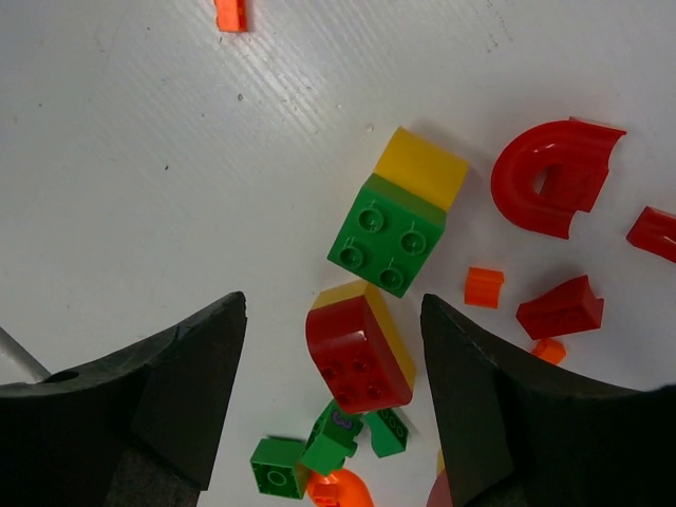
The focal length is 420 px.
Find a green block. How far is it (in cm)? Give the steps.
Position in the image: (388, 237)
Edges: (364, 279), (411, 193)
Size in pixels = √((411 - 364)² + (279 - 193)²) = 98 px
Actual size ≈ 3.5 cm
Distance = focal length × actual size / size in pixels = 420 × 3.5 / 98 = 15.0 cm
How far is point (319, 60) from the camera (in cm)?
17.9
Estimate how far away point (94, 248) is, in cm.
25.8
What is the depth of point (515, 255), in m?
0.19
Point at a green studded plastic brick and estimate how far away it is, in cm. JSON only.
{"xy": [388, 430], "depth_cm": 24.0}
